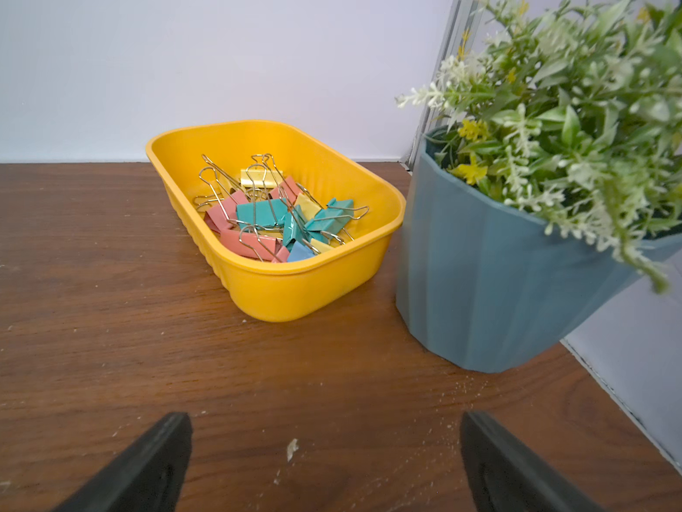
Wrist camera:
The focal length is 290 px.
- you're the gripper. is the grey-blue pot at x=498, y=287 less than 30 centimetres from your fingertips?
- Yes
